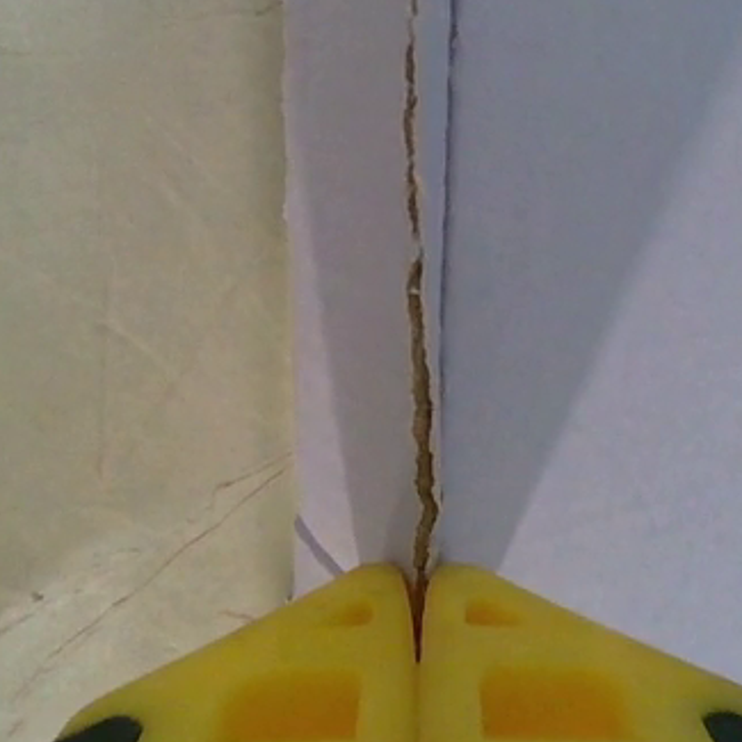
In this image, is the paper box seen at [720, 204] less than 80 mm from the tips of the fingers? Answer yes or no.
yes
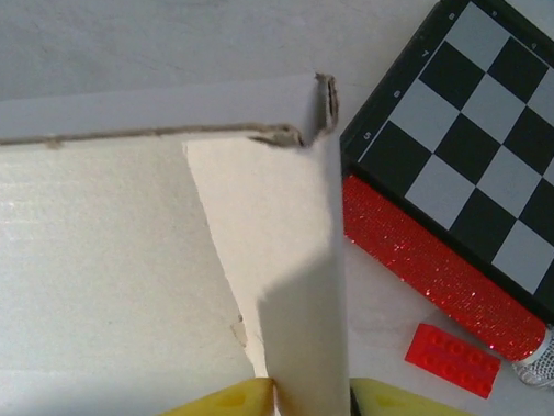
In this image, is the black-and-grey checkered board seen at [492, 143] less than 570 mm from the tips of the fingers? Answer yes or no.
yes
